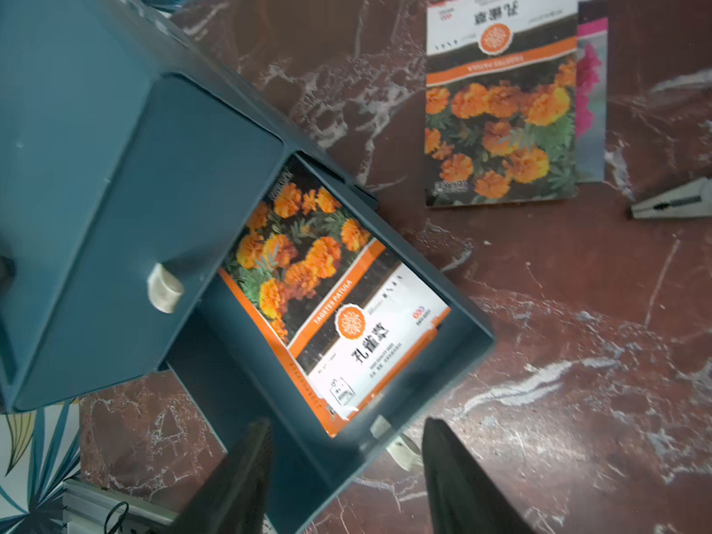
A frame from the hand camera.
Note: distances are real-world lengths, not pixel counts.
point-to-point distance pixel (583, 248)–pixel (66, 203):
32.8 centimeters
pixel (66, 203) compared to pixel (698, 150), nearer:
Pixel (66, 203)
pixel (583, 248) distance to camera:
23.7 centimeters
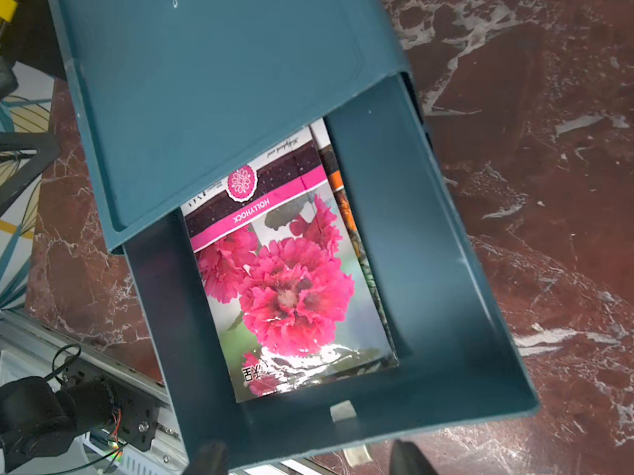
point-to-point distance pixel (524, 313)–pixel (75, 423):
54.0 centimeters
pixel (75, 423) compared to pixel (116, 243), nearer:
Pixel (116, 243)
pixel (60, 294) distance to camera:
57.8 centimeters
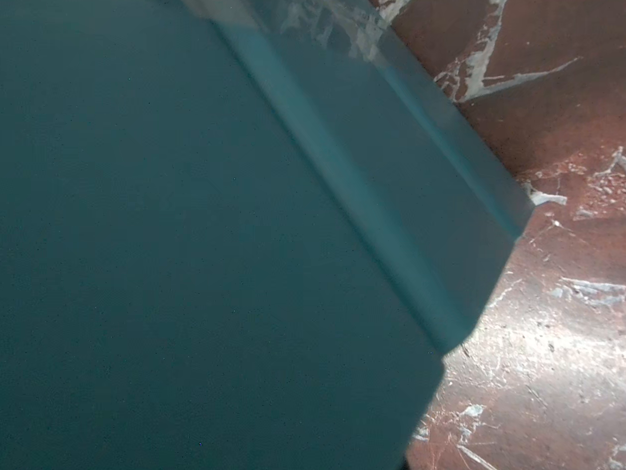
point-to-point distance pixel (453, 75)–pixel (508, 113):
3.8 centimeters
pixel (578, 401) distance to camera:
18.0 centimeters
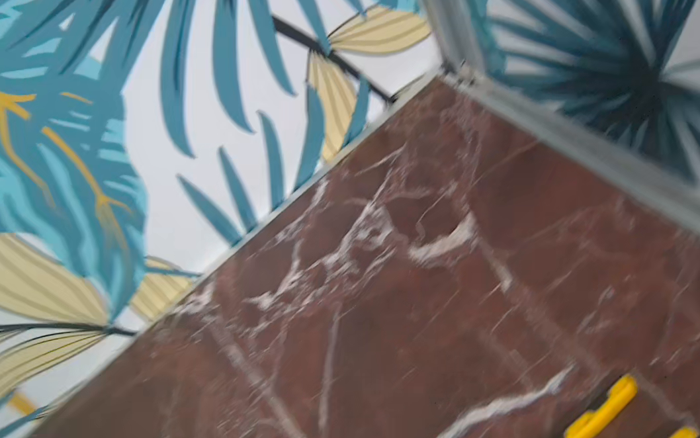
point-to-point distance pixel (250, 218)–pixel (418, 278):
27.1 centimeters
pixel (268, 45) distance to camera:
51.0 centimeters
